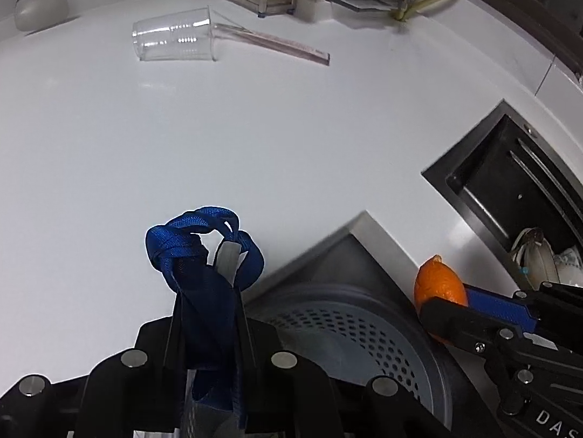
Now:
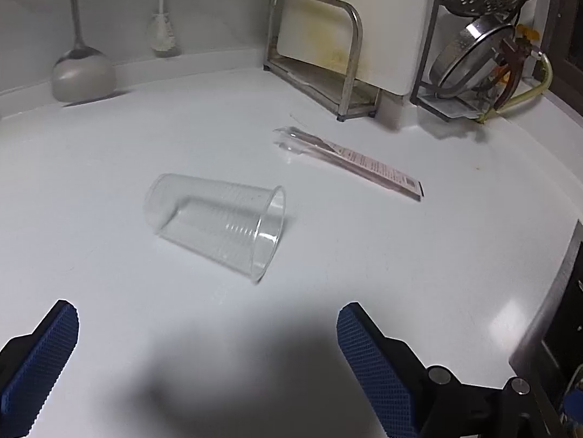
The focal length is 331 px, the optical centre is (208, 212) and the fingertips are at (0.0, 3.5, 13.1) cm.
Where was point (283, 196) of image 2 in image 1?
[213, 77]
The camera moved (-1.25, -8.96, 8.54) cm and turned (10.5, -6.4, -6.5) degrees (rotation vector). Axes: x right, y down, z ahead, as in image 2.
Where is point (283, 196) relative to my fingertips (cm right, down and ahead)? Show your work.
In image 1: (213, 77)
Lens distortion: too large to triangulate
Depth ≈ 31.4 cm
Right of the camera ≈ 7.3 cm
Down from the camera ≈ -1.5 cm
Offset = (right, down, depth) − fingertips = (7.3, -1.5, 31.4) − (0.0, 3.5, 13.1) = (7.3, -5.0, 18.3) cm
If I closed now, would that point be between the fingertips? no
